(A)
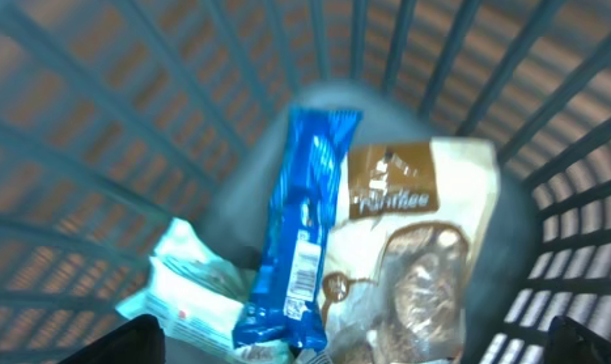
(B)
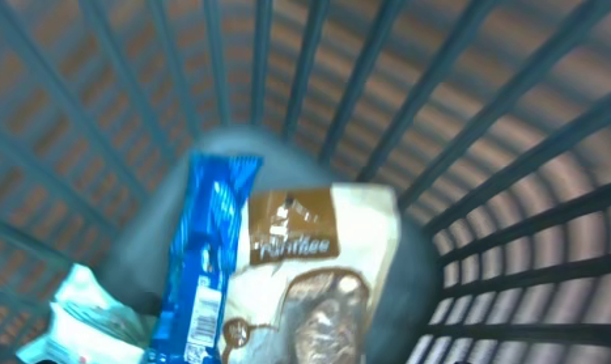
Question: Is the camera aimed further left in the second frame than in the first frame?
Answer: no

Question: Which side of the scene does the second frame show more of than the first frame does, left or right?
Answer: right

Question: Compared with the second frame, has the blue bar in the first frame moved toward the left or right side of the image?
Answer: right

